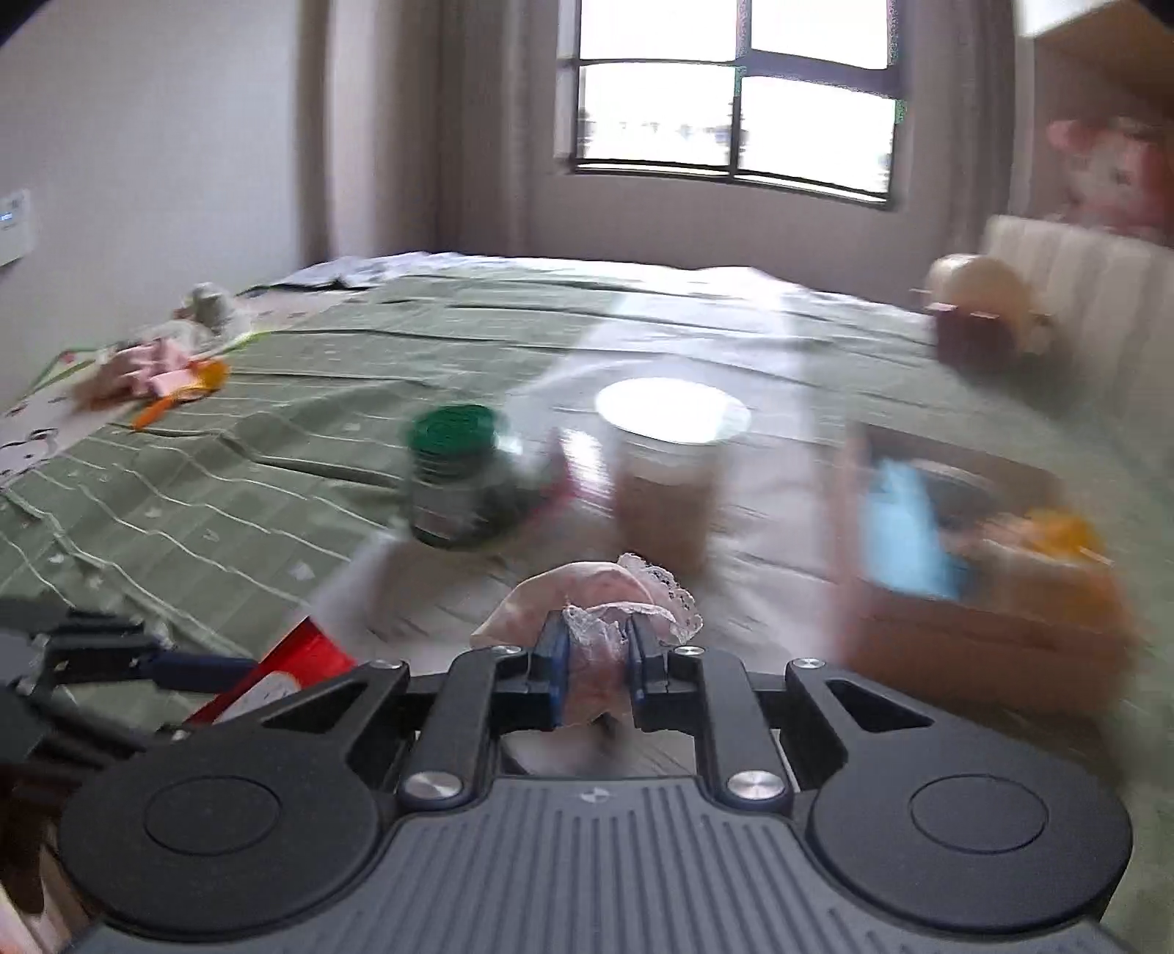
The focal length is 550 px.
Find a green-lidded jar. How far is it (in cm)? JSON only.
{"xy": [467, 494], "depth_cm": 32.2}
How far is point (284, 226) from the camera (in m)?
1.443
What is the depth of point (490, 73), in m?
1.742
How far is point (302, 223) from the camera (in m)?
1.517
